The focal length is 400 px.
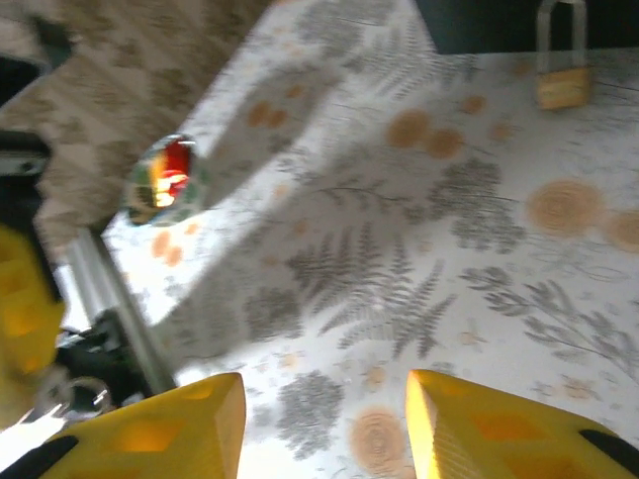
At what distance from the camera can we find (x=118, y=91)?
0.59 meters

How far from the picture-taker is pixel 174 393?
0.08 meters

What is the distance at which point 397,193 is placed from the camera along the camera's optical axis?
1.078ft

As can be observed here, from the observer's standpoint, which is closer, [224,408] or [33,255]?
[224,408]

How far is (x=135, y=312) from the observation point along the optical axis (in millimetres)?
471

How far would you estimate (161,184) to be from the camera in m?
0.44

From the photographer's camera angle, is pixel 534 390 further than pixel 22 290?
Yes

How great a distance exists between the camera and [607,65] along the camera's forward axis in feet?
0.89

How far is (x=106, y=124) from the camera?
1.969 feet

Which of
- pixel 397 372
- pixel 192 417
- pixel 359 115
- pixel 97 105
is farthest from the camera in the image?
pixel 97 105

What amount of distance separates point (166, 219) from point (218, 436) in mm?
392

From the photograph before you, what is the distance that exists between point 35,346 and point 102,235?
1.755ft

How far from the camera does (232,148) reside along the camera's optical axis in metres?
0.49

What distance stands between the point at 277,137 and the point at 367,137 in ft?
0.40

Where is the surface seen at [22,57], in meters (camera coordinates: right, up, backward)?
(-0.077, 0.047, -0.102)

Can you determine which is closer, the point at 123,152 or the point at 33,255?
the point at 33,255

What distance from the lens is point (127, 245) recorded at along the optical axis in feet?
1.78

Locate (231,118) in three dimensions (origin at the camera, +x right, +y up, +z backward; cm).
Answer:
(-11.7, 16.0, -52.1)

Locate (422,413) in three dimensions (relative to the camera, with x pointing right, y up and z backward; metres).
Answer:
(0.021, -0.036, -0.081)

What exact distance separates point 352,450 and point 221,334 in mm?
168

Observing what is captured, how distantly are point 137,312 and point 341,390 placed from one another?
29.7 cm

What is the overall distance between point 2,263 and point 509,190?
284mm

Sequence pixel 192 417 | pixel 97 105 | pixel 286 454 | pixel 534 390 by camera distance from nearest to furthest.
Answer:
pixel 192 417 → pixel 534 390 → pixel 286 454 → pixel 97 105
